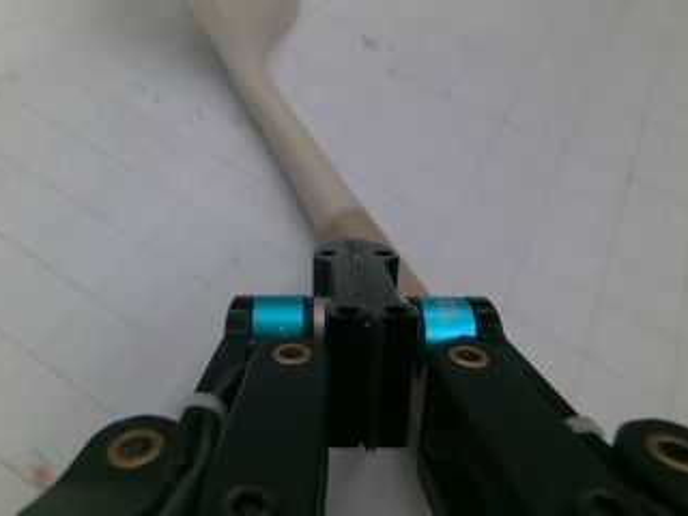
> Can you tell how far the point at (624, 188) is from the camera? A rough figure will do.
0.17 metres.
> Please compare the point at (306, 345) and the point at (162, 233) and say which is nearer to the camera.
The point at (306, 345).
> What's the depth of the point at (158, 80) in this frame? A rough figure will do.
0.17 metres.
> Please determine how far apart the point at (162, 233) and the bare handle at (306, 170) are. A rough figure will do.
0.05 metres.
